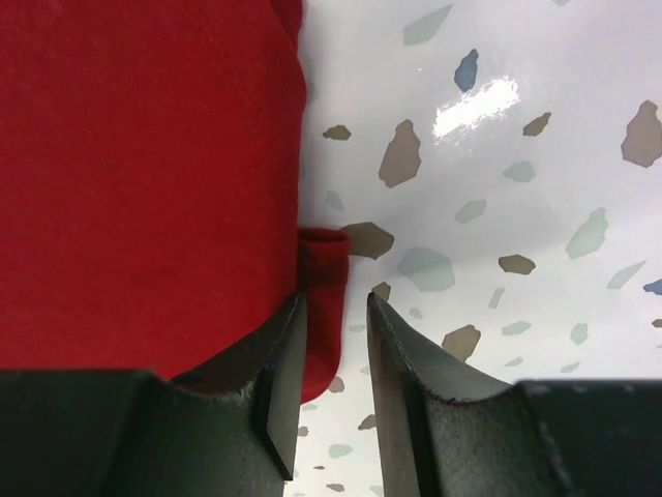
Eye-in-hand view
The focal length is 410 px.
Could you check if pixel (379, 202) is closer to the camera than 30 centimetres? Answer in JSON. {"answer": true}
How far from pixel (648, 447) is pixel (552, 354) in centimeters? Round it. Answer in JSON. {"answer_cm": 16}
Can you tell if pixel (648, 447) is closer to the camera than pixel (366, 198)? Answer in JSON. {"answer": true}
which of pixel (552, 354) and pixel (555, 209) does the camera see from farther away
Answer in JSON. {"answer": "pixel (552, 354)"}
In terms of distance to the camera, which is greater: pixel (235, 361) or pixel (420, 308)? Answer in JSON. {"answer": "pixel (420, 308)"}
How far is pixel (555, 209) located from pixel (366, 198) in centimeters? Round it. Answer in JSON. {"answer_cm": 7}
